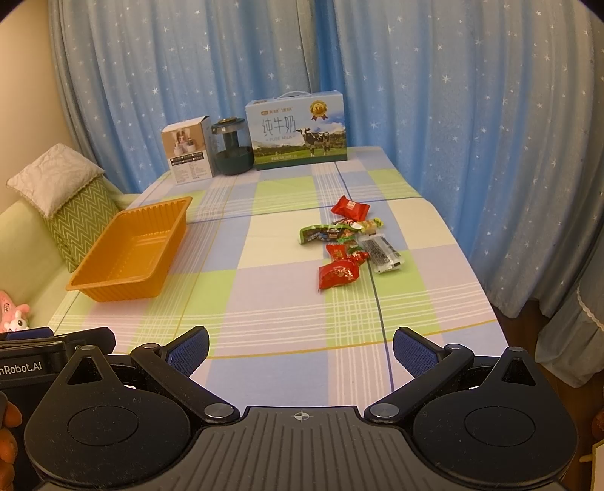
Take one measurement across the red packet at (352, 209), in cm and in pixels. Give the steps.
True span: about 6.4 cm
Edges: (336, 203), (366, 214)
Span in the image = sqrt((366 - 336)^2 + (214 - 203)^2) = 32 px
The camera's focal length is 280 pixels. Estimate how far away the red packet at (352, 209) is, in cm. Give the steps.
Distance = focal length * true span / span in the image = 280 * 6.4 / 32 = 56.0 cm
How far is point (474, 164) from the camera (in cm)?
87.2
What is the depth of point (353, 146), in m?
0.943
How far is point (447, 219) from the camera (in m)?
1.017
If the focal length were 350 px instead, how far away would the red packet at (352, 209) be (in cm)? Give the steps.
Distance = focal length * true span / span in the image = 350 * 6.4 / 32 = 70.0 cm
